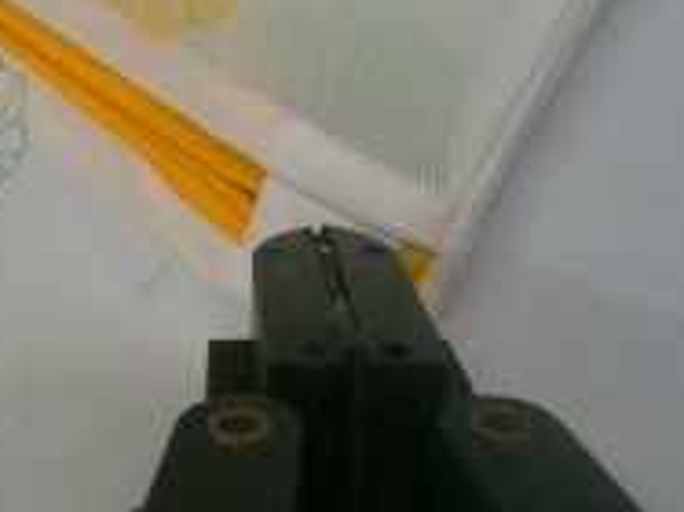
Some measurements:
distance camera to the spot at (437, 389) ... 7.2 cm.
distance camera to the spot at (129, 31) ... 14.1 cm.
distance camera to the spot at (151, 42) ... 13.9 cm.
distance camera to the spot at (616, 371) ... 9.9 cm.
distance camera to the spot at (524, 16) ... 11.7 cm.
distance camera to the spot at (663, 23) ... 11.1 cm.
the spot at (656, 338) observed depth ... 9.9 cm.
